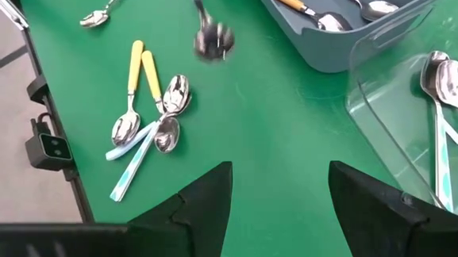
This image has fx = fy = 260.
1. The light blue handle near x=128, y=176: how do the jaws need to move on all three axes to get there? (in cm) Reply in plain English.
18.9 centimetres left, 13.7 centimetres down and 21.6 centimetres forward, relative to the hand.
2. With respect to the gripper, is the spoon near x=454, y=90 located on the left or on the right? Tell me briefly.
It's right for the spoon near x=454, y=90.
3. Estimate how much forward motion is left before the fingertips draw level with the spoon near x=454, y=90. (in cm) Tell me briefly.
It's 21.4 centimetres.
